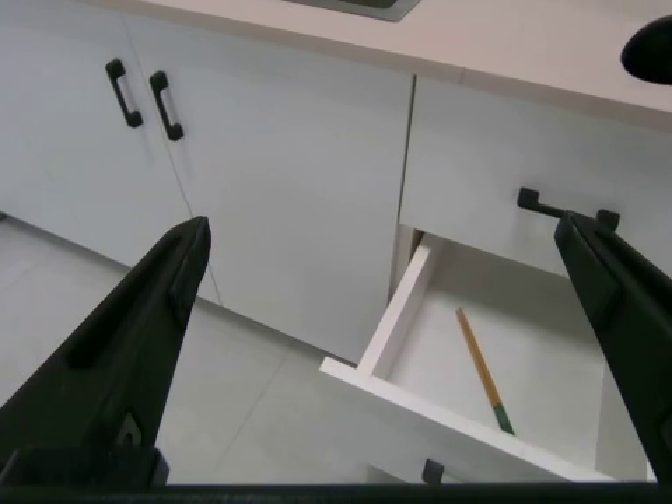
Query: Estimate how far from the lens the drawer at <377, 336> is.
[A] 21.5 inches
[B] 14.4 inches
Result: A
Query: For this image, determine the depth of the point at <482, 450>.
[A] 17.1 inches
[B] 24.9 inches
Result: A
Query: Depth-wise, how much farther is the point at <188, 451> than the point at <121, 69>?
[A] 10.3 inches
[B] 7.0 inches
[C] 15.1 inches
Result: A
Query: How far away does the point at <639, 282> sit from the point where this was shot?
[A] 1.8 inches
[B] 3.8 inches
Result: B
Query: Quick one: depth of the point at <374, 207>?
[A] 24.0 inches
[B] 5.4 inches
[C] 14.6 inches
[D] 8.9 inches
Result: A
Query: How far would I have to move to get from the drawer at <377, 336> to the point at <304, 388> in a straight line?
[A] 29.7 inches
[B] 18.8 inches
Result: B
